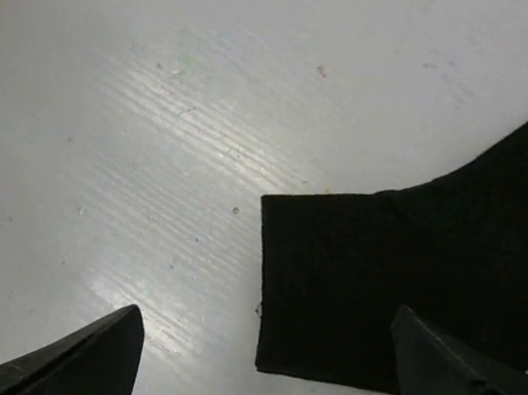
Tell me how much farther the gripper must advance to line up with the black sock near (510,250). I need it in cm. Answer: 6.0 cm
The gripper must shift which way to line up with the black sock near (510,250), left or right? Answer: right
